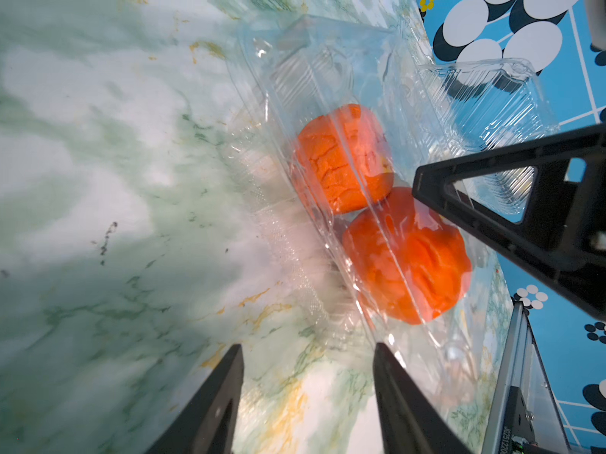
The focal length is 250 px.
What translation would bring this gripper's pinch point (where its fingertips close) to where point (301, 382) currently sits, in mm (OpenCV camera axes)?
(-1, 33, 45)

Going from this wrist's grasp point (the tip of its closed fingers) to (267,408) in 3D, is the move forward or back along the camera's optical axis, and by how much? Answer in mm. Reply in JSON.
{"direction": "forward", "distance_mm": 29}

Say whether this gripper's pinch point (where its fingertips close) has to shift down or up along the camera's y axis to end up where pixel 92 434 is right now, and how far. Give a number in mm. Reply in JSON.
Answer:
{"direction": "down", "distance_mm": 17}

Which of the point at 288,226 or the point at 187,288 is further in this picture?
the point at 288,226

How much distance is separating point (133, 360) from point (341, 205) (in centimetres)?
11.2

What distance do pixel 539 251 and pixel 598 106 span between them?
0.53 metres

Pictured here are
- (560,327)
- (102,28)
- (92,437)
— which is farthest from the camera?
(560,327)

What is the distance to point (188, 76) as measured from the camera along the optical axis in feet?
0.43

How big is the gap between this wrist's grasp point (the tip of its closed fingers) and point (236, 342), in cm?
4.1

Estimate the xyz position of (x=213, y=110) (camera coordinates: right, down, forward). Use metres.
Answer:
(-0.049, -0.060, 0.136)

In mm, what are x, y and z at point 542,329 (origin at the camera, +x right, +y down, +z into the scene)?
(489, 195, 528)

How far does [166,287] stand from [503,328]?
1.660 ft

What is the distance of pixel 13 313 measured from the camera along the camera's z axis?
79mm

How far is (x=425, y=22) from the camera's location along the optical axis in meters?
0.54

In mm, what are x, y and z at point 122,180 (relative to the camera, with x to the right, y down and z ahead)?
(-73, -18, 103)

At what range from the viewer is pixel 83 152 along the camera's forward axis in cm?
9.6

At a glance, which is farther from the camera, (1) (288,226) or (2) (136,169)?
(1) (288,226)

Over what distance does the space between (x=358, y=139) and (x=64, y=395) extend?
6.05 inches

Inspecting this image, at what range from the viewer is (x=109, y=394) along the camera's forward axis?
0.09 m

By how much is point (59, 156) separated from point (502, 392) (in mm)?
486

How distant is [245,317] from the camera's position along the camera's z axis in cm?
12.8

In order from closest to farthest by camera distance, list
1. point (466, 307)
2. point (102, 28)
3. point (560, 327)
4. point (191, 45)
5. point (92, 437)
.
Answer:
point (92, 437)
point (102, 28)
point (191, 45)
point (466, 307)
point (560, 327)

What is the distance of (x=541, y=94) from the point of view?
17.16 inches

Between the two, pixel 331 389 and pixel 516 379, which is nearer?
pixel 331 389

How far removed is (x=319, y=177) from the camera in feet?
0.47

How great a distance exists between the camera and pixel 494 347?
14.59 inches
